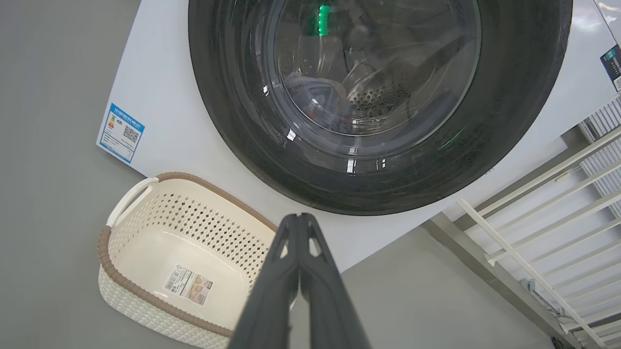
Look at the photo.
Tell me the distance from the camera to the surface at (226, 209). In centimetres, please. 49.2 cm
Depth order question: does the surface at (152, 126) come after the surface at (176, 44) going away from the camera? yes
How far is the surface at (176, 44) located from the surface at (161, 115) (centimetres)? 12.5 cm
